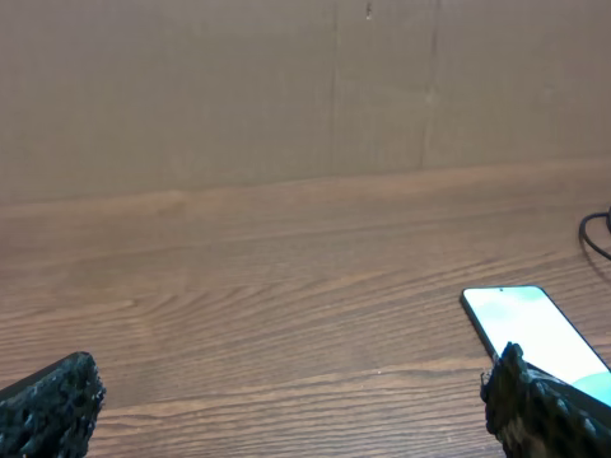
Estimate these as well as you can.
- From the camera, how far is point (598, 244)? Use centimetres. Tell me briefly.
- The camera sees point (598, 244) at a depth of 45.6cm.
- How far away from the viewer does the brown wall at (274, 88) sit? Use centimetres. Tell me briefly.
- Measured from the camera, the brown wall at (274, 88) is 57.0cm away.
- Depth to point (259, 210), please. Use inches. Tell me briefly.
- Seen from the camera, point (259, 210) lies at a depth of 21.4in.
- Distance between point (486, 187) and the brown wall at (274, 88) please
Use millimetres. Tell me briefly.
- The Euclidean distance from point (486, 187) to the brown wall at (274, 88) measures 332mm.
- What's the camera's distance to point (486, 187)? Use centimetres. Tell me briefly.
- Point (486, 187) has a depth from the camera of 59.3cm.
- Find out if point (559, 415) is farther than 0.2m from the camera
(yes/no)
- No
